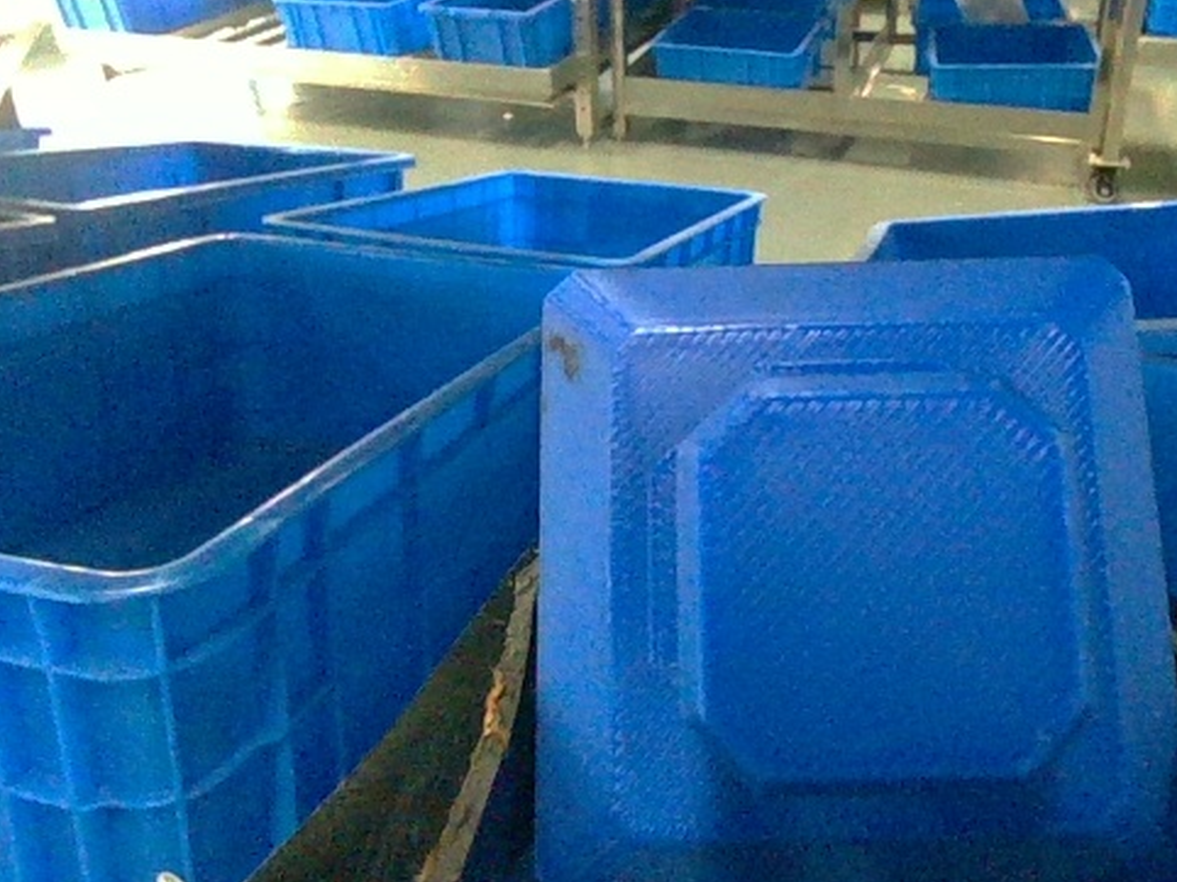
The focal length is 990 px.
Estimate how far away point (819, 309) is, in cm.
6.7
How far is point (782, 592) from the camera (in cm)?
6.5
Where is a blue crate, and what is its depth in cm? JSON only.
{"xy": [831, 668], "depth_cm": 6.5}
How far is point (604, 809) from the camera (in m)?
0.064
